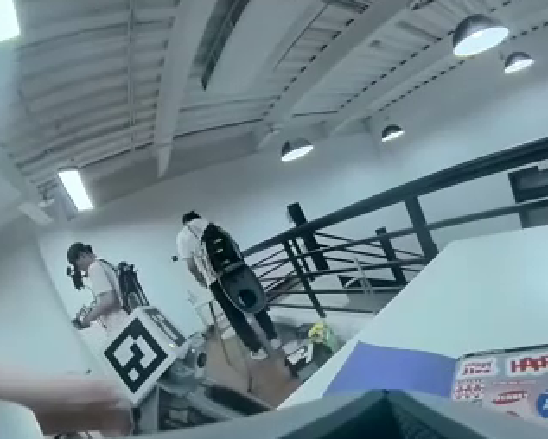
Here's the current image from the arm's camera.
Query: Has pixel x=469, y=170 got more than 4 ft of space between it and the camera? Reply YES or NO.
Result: NO
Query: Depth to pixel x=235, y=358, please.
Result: Roughly 9.0 ft.
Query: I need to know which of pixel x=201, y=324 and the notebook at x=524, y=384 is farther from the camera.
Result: Pixel x=201, y=324.
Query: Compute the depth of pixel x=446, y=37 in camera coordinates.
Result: Approximately 10.8 ft.
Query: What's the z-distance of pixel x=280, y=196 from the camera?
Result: Estimated at 17.6 ft.
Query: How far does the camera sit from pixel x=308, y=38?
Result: About 9.8 ft from the camera.
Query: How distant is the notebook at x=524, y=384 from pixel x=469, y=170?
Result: About 3.0 ft.
